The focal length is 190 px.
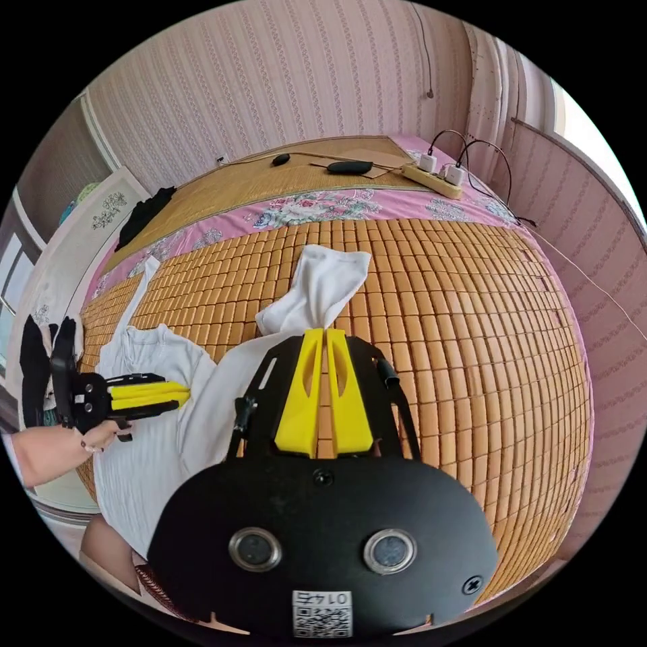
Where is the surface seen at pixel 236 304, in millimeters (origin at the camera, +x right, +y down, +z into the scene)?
(-159, -45, 321)

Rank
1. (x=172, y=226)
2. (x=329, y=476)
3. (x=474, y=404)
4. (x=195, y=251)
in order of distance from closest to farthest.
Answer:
(x=329, y=476) < (x=474, y=404) < (x=195, y=251) < (x=172, y=226)

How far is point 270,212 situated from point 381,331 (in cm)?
43.2

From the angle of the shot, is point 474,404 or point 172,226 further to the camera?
point 172,226

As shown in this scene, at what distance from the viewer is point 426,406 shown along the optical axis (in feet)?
0.684

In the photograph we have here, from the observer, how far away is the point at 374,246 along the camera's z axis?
33.0cm

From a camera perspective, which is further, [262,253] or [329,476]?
[262,253]

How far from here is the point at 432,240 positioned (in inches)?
12.66

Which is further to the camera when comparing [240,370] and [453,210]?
[453,210]

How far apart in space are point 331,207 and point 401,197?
18.9 centimetres

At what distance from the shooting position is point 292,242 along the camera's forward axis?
14.52 inches

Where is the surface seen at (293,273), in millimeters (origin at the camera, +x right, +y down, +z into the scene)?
(-56, -101, 329)

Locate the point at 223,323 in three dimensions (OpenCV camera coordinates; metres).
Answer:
(-0.181, -0.012, 0.312)

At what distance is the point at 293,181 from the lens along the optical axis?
1.709 feet

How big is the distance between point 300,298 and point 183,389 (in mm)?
244

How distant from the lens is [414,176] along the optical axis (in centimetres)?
42.1

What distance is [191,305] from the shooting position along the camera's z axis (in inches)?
13.53

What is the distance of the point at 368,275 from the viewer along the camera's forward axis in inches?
11.99

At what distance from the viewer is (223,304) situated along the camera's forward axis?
1.080 feet

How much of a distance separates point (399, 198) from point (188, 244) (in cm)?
63.1

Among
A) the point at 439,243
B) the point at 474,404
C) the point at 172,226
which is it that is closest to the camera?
the point at 474,404

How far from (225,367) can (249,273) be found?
0.191 metres

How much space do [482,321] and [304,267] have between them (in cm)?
31.1
